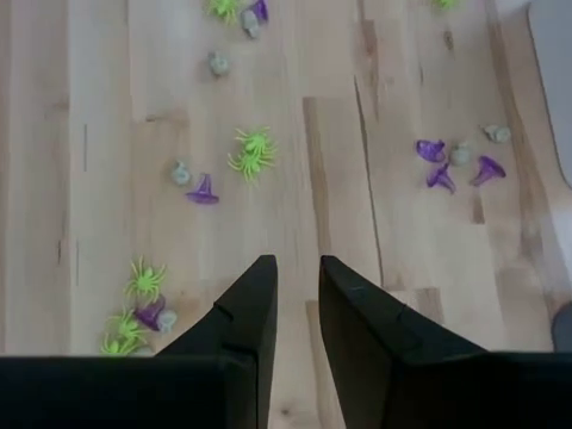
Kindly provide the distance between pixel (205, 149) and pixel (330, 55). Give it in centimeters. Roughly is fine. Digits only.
13
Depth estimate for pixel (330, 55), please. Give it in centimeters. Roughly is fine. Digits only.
31
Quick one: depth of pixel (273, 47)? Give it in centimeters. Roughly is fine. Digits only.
31
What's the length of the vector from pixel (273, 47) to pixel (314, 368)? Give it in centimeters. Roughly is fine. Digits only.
25
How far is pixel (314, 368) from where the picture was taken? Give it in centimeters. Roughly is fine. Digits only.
27
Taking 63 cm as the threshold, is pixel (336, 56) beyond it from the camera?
No
